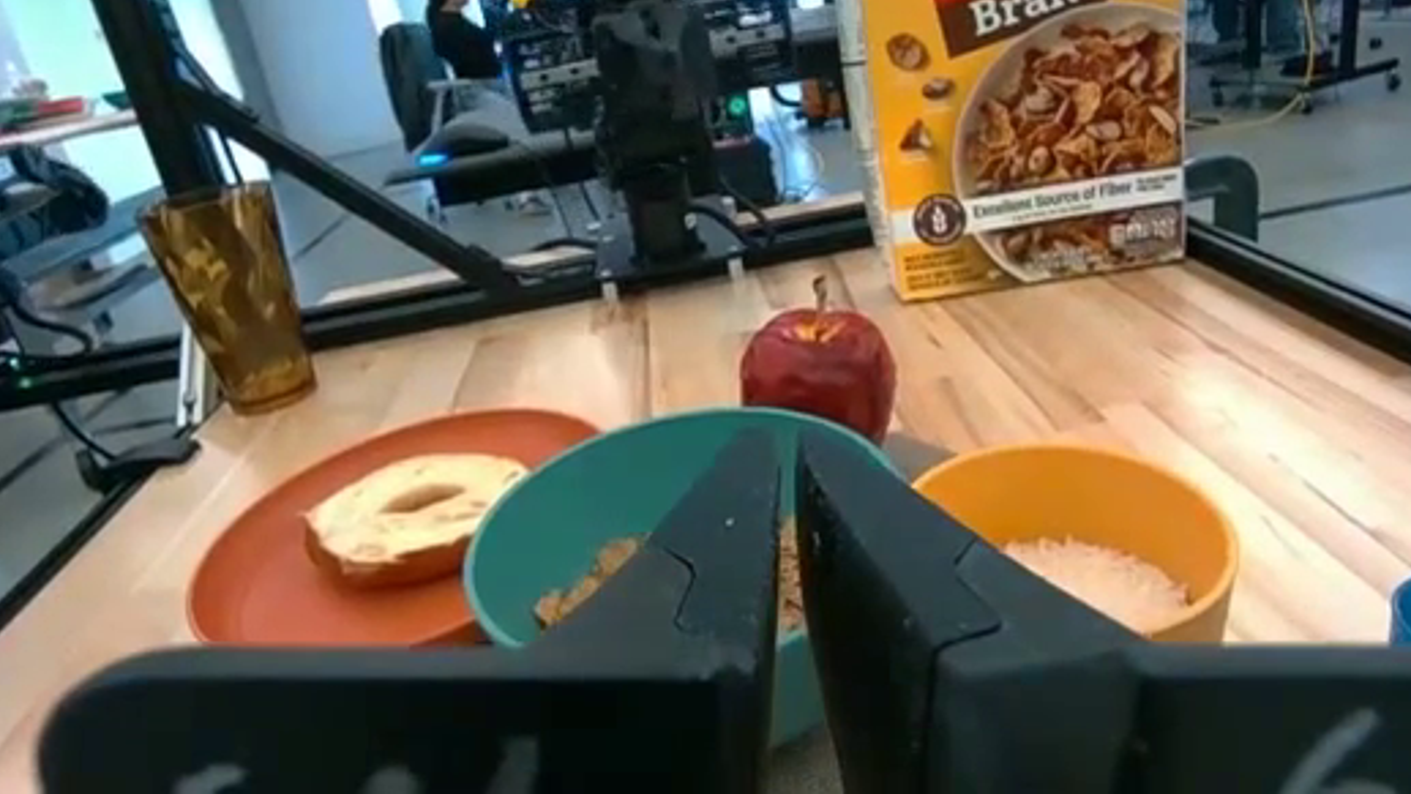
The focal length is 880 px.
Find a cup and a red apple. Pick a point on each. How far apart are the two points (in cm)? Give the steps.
Cup: pixel (214, 238), depth ≈ 60.6 cm
Red apple: pixel (814, 366), depth ≈ 38.8 cm
Offset in the image plane ≈ 39.6 cm
Depth offset = 60.6 − 38.8 = 21.8 cm
Distance = √(offset in the image plane² + depth offset²) = √(39.6² + 21.8²) = 45.2 cm
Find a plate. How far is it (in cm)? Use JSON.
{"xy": [263, 601], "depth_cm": 39.3}
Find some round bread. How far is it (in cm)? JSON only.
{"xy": [391, 530], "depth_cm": 40.9}
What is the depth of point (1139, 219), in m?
0.60
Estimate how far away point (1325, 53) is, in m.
4.27
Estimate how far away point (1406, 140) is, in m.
3.45
